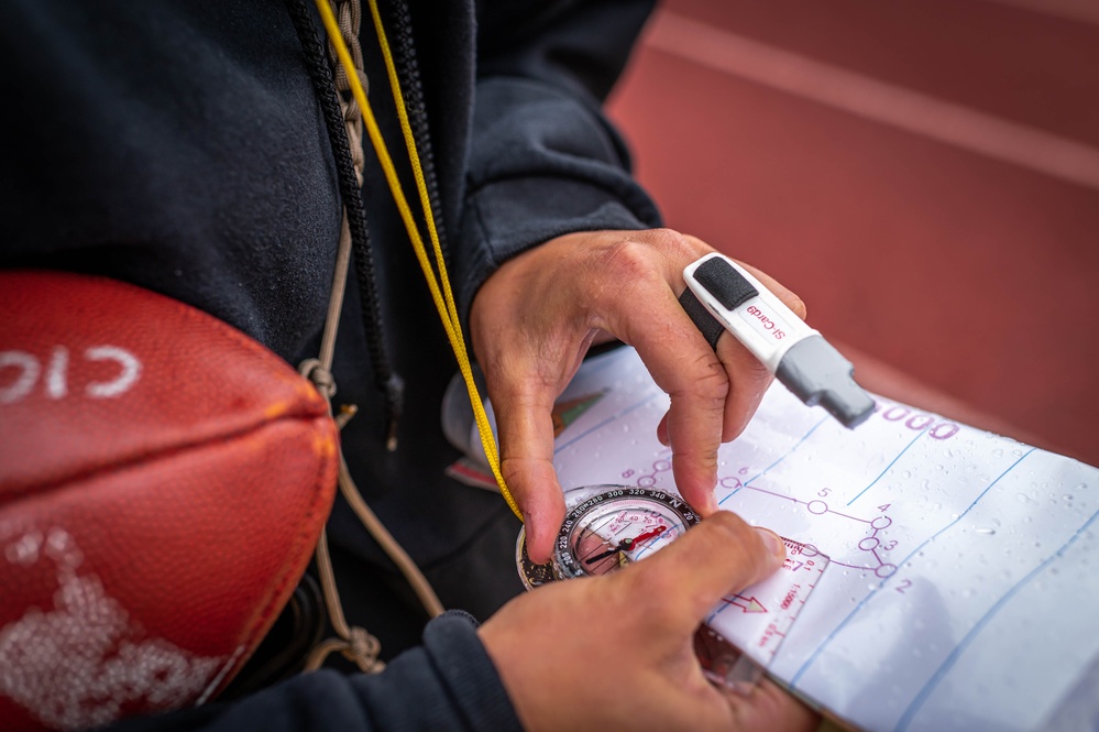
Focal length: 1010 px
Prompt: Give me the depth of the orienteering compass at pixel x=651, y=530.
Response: 28.2 cm.

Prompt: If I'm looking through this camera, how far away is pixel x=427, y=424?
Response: 36.4 cm.

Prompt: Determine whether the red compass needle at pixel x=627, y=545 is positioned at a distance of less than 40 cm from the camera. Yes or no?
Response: Yes.

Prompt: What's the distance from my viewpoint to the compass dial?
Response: 28.2 cm.

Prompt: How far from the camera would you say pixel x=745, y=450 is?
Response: 30.5 cm.

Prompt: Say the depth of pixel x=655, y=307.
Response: 28.3 cm.

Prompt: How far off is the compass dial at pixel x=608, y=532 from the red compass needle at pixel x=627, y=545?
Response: 0.8 cm.

